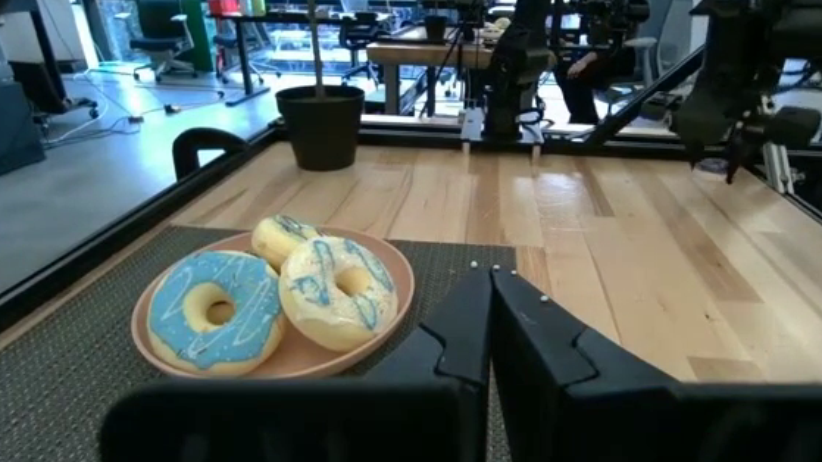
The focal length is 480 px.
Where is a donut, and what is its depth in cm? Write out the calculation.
Position in the image: (215, 311)
Opposite edges: (149, 314), (280, 314)
Span in the image = 280 − 149 = 131 px
Physical span ≈ 7.7 cm
Distance = focal length × physical span ÷ span in the image = 480 × 7.7 ÷ 131 = 28.2 cm
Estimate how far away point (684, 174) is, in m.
0.663
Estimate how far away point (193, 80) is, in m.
4.799
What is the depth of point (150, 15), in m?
4.171
